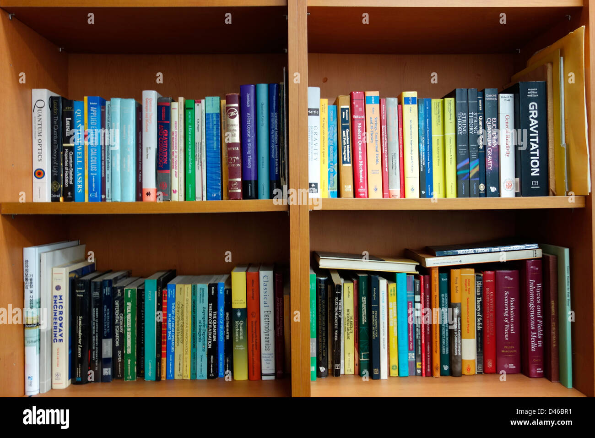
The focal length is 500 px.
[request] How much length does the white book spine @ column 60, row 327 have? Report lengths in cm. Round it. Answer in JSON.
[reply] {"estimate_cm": 25}
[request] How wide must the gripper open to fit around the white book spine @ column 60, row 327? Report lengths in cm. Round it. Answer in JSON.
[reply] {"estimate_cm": 4}
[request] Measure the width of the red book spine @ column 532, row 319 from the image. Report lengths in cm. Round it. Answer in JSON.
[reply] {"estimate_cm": 4}
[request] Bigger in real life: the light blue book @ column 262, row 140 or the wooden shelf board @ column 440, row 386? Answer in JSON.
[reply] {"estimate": "wooden shelf board"}
